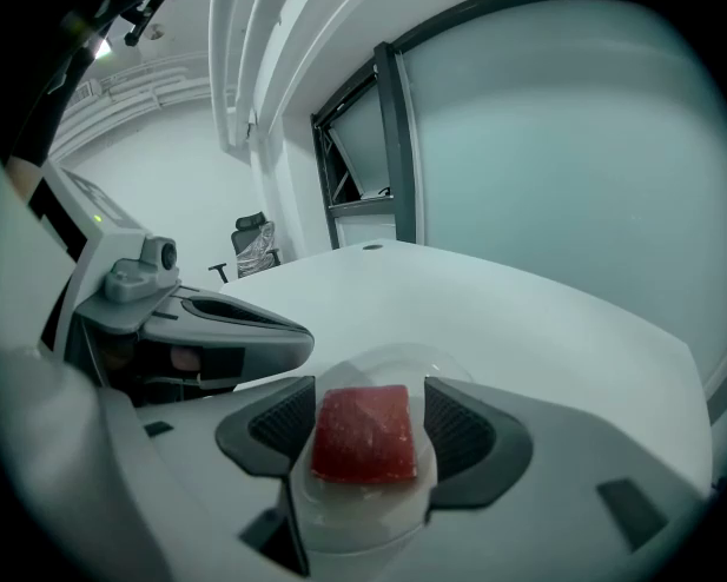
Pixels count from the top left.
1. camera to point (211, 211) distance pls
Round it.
172cm
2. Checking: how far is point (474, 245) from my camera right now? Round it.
72cm
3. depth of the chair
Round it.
174cm
